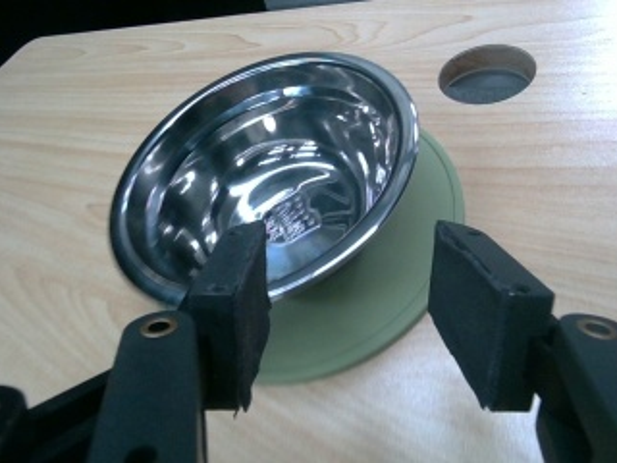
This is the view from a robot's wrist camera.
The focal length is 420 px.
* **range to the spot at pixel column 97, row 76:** 40 cm
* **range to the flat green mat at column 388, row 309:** 17 cm
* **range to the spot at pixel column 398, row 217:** 19 cm
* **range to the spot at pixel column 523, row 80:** 23 cm
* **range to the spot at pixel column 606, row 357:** 6 cm
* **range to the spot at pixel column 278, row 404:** 17 cm
